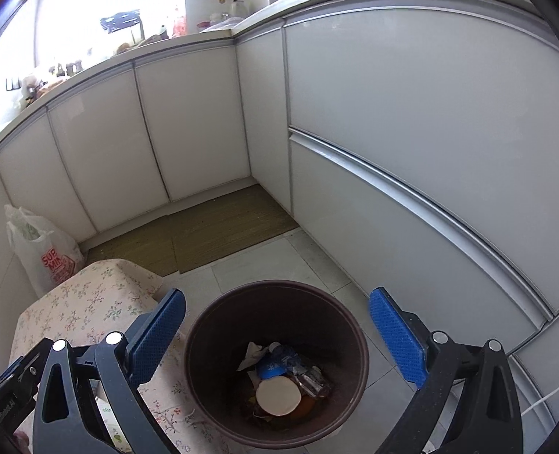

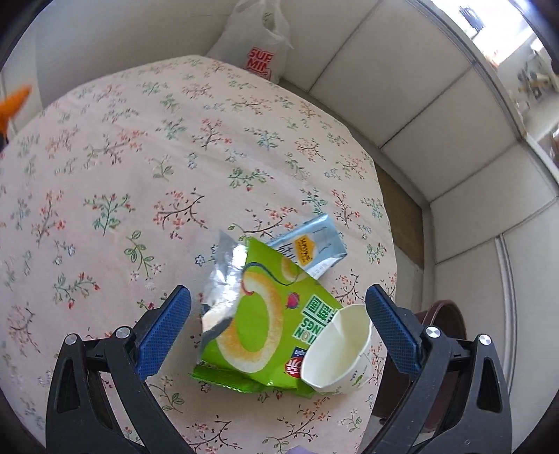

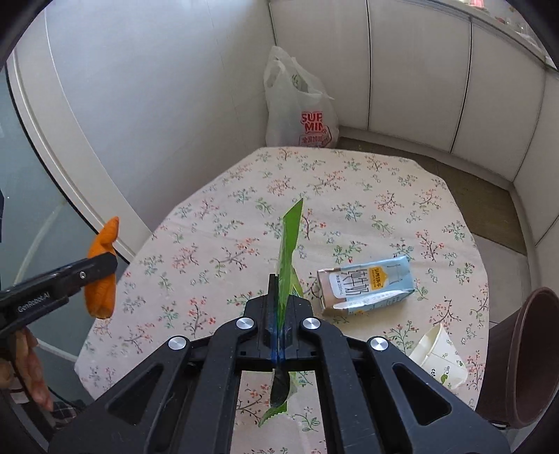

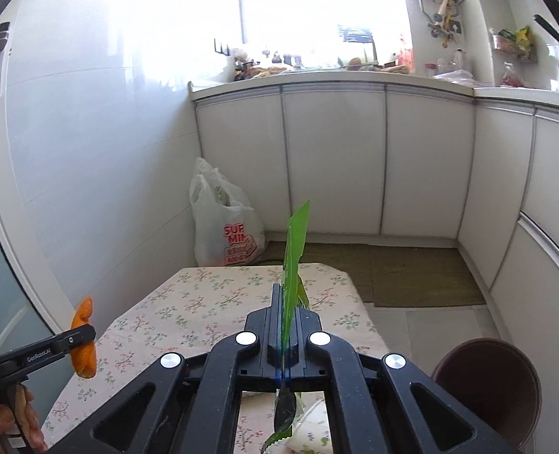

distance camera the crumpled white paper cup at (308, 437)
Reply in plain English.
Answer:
Estimated at 21.4 cm.
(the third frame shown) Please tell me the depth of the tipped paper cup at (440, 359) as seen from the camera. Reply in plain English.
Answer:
15.1 cm.
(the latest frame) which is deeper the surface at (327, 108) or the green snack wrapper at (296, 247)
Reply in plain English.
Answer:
The surface at (327, 108), I'd say.
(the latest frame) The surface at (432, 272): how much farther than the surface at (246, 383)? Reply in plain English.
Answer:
I'd say 80.7 cm.
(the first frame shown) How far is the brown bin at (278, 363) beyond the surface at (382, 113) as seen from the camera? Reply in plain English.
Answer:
The brown bin at (278, 363) is farther by 14.1 cm.
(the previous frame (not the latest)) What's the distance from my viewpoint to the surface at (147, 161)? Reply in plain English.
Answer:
Its depth is about 45.1 cm.
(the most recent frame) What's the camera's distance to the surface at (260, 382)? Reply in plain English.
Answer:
I'd say 6.6 cm.
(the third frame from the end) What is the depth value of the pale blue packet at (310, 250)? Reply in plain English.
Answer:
Roughly 20.5 cm.
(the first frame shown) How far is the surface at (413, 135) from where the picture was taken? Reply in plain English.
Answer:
The depth is 27.7 cm.
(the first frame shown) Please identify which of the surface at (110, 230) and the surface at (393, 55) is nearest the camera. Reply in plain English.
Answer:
The surface at (393, 55) is closer to the camera.
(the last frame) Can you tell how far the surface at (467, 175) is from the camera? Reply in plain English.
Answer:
About 78.3 cm from the camera.
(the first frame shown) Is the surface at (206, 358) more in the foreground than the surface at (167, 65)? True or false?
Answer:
True.
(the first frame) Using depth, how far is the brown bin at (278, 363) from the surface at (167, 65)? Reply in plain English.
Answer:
roughly 102.4 cm
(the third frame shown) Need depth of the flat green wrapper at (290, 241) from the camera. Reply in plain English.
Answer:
The depth is 10.5 cm.
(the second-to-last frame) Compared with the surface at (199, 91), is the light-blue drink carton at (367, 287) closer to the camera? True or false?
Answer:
True.
